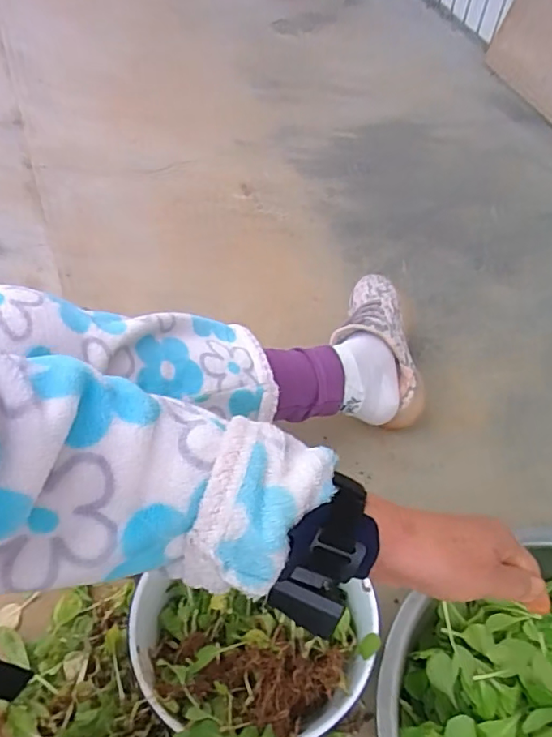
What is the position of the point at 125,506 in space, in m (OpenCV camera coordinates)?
(-0.074, 0.069, 0.268)

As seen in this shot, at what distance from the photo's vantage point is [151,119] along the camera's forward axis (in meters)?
1.316

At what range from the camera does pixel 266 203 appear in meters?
1.097

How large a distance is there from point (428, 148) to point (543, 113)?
39.4 centimetres

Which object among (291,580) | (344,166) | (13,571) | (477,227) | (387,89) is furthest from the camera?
(387,89)

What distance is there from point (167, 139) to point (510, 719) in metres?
1.223

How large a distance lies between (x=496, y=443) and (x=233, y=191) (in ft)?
2.291

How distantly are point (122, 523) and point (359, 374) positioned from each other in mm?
466

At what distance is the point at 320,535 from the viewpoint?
0.296m

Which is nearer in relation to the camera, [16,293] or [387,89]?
[16,293]

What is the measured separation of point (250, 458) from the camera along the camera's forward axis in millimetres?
291

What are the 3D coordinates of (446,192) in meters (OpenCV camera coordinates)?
(0.347, -0.347, 1.162)

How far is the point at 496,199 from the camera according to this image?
3.803 feet

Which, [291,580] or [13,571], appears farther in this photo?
[291,580]

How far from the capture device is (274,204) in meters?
1.089

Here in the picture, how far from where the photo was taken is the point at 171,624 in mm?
513

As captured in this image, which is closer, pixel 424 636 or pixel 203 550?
pixel 203 550

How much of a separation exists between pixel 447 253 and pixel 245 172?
450mm

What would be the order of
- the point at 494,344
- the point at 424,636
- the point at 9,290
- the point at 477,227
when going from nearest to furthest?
the point at 9,290 → the point at 424,636 → the point at 494,344 → the point at 477,227

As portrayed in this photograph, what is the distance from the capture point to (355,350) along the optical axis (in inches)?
27.78

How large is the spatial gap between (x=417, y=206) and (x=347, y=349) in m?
0.544

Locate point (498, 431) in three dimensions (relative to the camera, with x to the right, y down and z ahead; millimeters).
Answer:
(323, 93, 773)

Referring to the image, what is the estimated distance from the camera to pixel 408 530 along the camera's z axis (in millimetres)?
308
